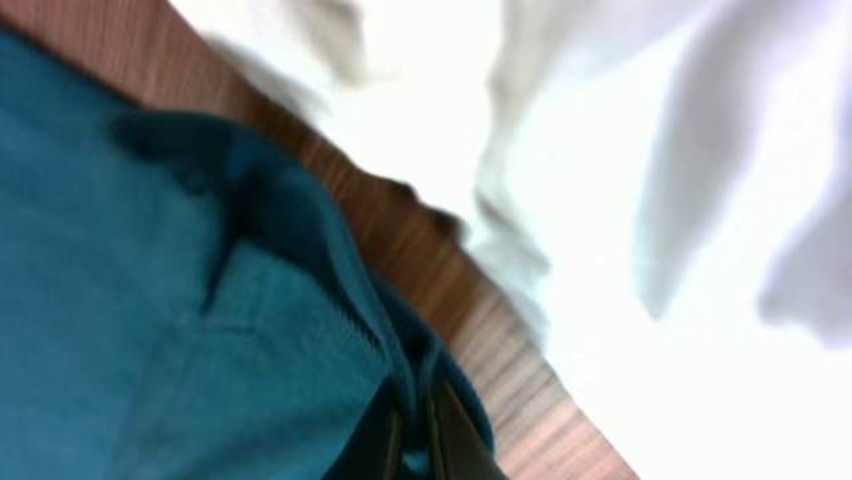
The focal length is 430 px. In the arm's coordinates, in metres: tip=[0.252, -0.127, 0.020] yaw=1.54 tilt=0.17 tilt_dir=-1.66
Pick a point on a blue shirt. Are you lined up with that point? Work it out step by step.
Blue shirt: pixel (161, 307)
Where the gripper would land: (439, 321)
Gap right in the picture ≈ -0.089 m
Gap up in the picture ≈ -0.005 m, after correcting for the viewing angle (in raw pixels, the point is above the landing spot)
Picture right, in the arm's axes = (cos(yaw), sin(yaw)) = (cos(1.54), sin(1.54)) = (0.031, 1.000)
Picture up, in the arm's axes = (-sin(yaw), cos(yaw)) = (-1.000, 0.031)
Move = gap right × picture right + gap up × picture up = -0.089 × (0.031, 1.000) + (-0.005) × (-1.000, 0.031) = (0.002, -0.089) m
Target = tip + move = (0.252, -0.127) + (0.002, -0.089) = (0.254, -0.216) m
Length of the move = √(0.002² + (-0.089)²) = 0.089 m
Lined up (within 0.02 m)? 0.089 ≥ 0.02, so no
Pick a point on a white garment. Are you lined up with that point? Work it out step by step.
White garment: pixel (666, 175)
Where the gripper would land: (439, 321)
Gap right in the picture ≈ 0.044 m
Gap up in the picture ≈ 0.048 m
Picture right, in the arm's axes = (cos(yaw), sin(yaw)) = (cos(1.54), sin(1.54)) = (0.031, 1.000)
Picture up, in the arm's axes = (-sin(yaw), cos(yaw)) = (-1.000, 0.031)
Move = gap right × picture right + gap up × picture up = 0.044 × (0.031, 1.000) + 0.048 × (-1.000, 0.031) = (-0.047, 0.045) m
Target = tip + move = (0.252, -0.127) + (-0.047, 0.045) = (0.205, -0.082) m
Length of the move = √((-0.047)² + 0.045²) = 0.065 m
Lined up (within 0.02 m)? 0.065 ≥ 0.02, so no
